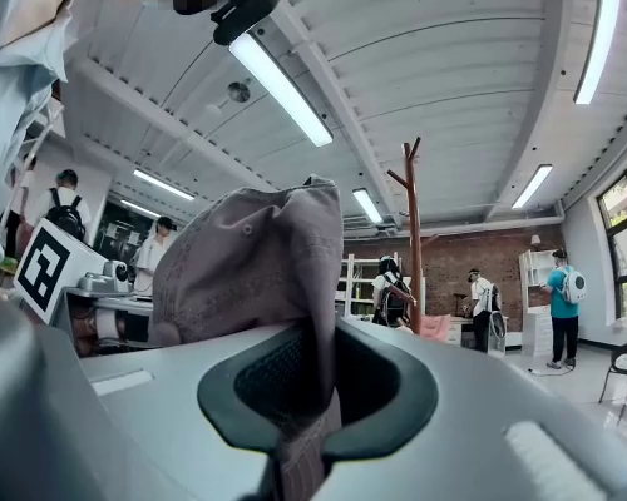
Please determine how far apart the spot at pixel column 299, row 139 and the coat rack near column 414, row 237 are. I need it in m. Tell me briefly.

Roughly 2.15 m.

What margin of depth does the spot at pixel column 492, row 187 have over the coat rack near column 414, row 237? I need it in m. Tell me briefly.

About 1.73 m further away.

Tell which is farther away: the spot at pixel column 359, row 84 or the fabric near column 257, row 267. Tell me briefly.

The spot at pixel column 359, row 84, by depth.

